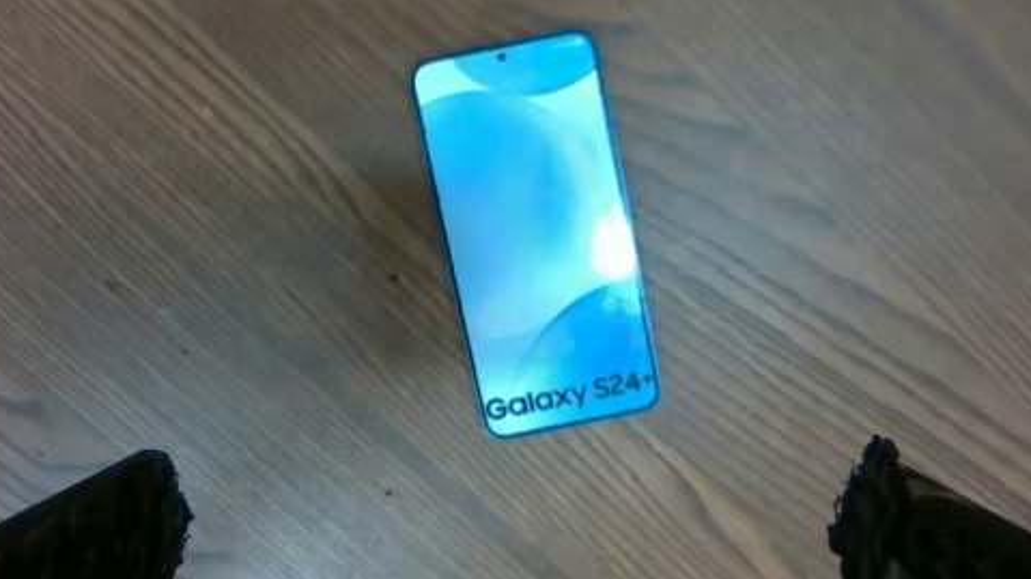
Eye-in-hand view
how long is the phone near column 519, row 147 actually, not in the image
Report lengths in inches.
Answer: 6.1 in.
